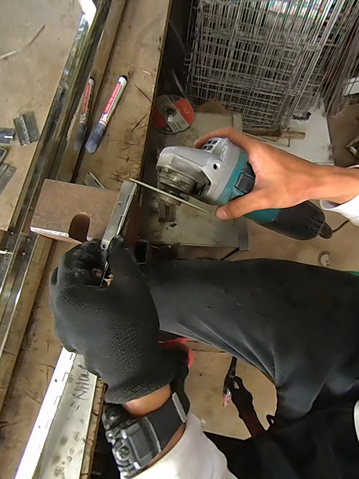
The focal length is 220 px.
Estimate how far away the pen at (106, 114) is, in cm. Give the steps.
Edges: (124, 75), (88, 152)
Actual size parallel to the image plane ~ 13.1 cm
Apparent size = sqrt((124 - 88)**2 + (152 - 75)**2) = 85 px
Distance = focal length * actual size / apparent size = 220 * 13.1 / 85 = 33.9 cm
